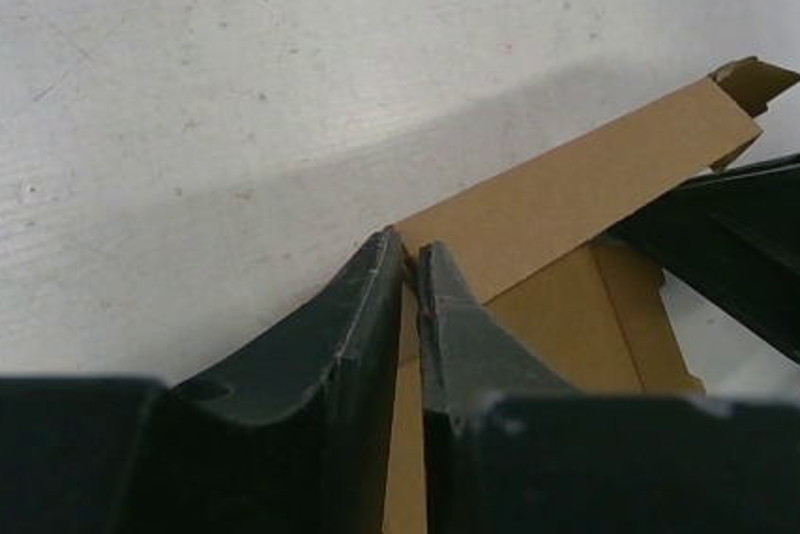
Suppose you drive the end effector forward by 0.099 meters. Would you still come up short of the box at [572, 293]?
No.
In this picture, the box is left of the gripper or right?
Pretty sure it's right.
